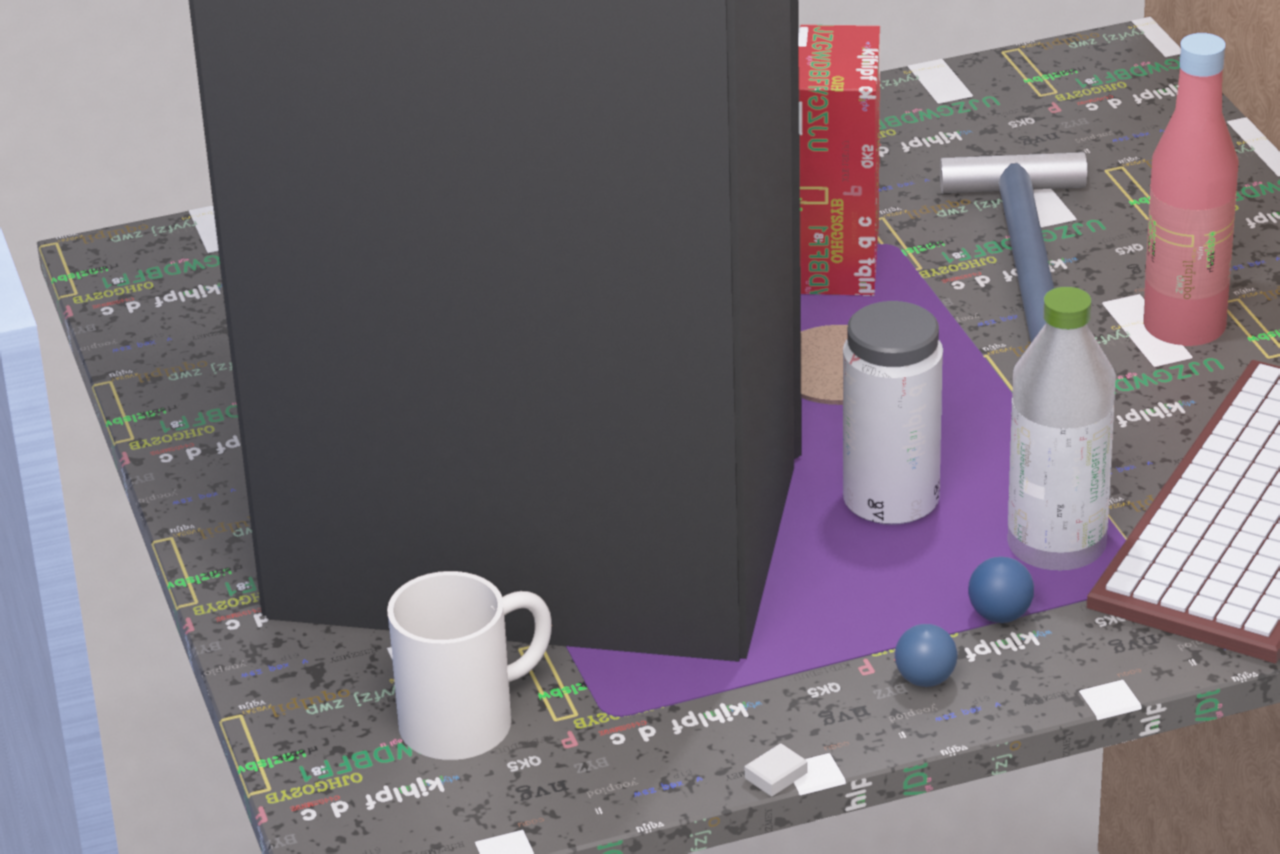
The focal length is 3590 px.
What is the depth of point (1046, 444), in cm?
231.8
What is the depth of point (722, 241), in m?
2.122
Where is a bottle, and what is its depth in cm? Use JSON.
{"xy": [1192, 206], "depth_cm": 251.7}
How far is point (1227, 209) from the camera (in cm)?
252.8
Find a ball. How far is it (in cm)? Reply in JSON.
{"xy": [1001, 589], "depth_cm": 230.3}
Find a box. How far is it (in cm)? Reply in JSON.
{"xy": [839, 158], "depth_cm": 258.2}
